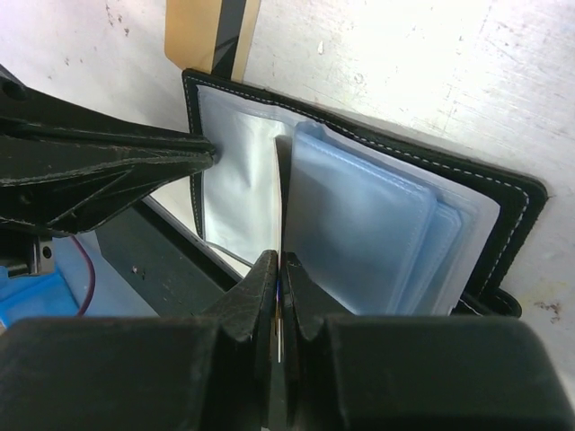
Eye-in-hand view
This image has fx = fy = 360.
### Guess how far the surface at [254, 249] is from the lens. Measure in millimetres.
197 millimeters

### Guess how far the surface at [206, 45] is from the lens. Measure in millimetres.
157 millimeters

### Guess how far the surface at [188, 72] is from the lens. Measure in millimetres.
169 millimeters

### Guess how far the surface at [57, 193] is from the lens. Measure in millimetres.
156 millimeters

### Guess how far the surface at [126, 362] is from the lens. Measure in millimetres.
31 millimeters

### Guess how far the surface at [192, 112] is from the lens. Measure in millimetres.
178 millimeters

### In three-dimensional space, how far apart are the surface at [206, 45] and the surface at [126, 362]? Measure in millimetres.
156 millimeters

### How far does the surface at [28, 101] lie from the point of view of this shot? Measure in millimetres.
131 millimeters

